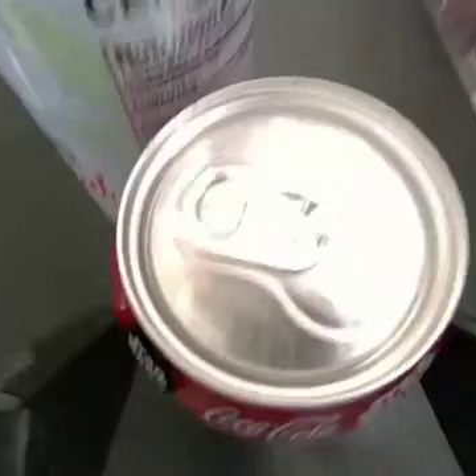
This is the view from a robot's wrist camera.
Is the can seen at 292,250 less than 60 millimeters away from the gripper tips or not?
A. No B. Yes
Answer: B
